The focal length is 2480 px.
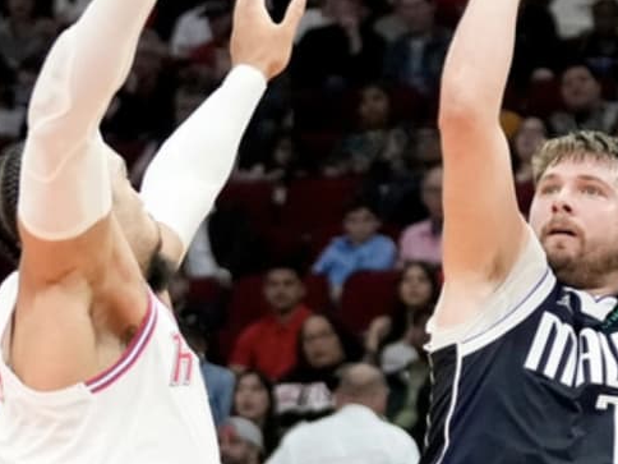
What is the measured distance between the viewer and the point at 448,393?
478 cm

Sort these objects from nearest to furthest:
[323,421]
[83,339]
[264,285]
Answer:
[83,339]
[323,421]
[264,285]

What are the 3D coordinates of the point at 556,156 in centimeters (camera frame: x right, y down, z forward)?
(50, -15, 500)

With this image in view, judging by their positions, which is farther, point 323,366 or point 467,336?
point 323,366

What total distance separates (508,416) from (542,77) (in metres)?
9.23

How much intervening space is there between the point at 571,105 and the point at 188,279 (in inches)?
89.6

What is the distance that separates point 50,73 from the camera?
14.4 ft

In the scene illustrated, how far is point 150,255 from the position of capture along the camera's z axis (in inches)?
195

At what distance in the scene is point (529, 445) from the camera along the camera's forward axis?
15.3ft

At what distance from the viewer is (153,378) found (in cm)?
471

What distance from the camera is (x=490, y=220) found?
468cm

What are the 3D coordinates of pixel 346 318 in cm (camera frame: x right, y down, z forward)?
(19, 44, 1268)

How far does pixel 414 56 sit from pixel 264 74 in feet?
30.0

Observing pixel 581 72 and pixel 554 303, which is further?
pixel 581 72

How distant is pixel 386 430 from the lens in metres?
10.7

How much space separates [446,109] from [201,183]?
946mm

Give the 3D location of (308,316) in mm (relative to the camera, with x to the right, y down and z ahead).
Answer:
(-3, 418, 12321)

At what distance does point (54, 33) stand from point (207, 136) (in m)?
11.2

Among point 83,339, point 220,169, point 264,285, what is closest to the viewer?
point 83,339

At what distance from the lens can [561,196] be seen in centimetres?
495

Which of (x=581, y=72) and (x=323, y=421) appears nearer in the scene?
(x=323, y=421)

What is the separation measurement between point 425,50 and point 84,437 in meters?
10.3

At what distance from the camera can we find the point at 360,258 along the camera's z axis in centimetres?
1316
